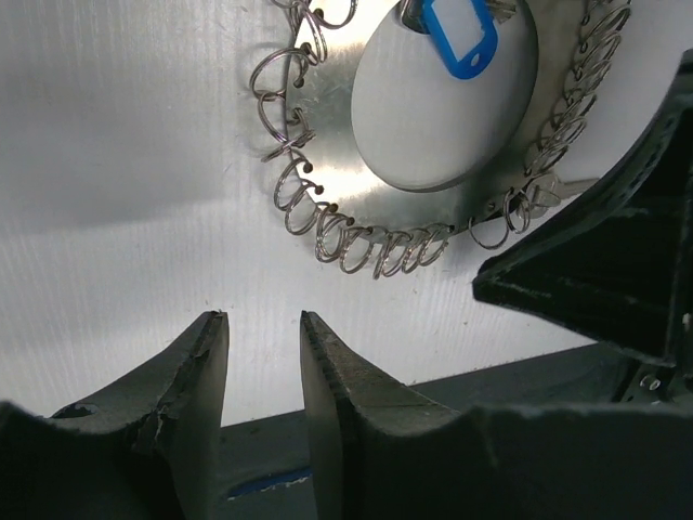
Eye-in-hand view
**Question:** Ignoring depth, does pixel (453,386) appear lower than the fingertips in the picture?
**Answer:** yes

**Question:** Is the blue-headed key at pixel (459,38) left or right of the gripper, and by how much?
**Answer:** 7.1 cm to the right

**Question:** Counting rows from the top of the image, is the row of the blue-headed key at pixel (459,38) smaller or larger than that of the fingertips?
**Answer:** smaller

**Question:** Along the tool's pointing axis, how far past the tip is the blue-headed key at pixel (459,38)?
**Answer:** 10.9 cm

